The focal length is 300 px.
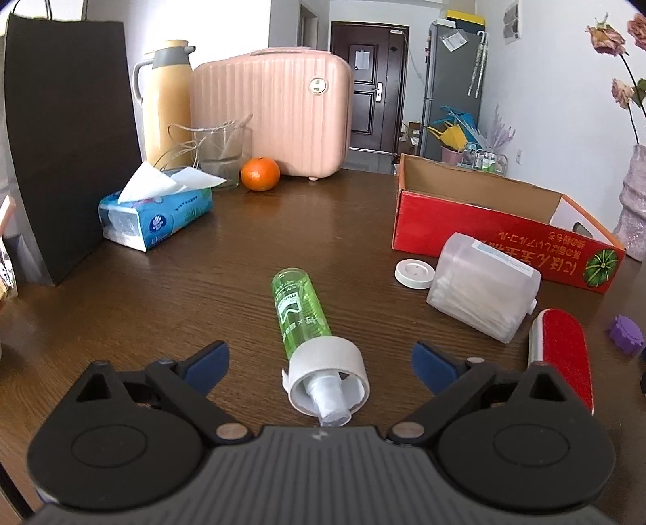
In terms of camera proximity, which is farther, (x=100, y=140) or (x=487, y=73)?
(x=487, y=73)

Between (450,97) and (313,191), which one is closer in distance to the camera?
(313,191)

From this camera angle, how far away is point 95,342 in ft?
0.630

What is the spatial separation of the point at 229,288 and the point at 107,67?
37.4 centimetres

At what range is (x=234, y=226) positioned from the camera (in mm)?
371

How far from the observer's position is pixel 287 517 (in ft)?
0.116

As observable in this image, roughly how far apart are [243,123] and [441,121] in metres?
2.510

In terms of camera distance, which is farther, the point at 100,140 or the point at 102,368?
the point at 100,140

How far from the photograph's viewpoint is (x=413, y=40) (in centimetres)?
336.3

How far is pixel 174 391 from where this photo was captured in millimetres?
72

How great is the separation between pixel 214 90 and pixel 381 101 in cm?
437.0

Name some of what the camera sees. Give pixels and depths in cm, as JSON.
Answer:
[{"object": "tissue pack", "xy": [153, 214], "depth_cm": 30.2}, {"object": "green spray bottle", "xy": [300, 307], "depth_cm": 20.1}, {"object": "white lid", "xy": [414, 274], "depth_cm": 28.2}, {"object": "brown table", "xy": [242, 250], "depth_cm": 32.0}]

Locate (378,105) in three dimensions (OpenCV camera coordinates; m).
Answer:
(0.865, -2.508, 4.085)

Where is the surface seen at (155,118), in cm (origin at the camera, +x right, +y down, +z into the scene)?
(-34.8, -31.5, 50.7)

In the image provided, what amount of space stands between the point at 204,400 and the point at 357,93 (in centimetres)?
486.0

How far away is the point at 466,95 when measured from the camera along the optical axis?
2.335 m

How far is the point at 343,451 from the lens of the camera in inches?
2.06

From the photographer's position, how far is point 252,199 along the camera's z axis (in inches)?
17.61
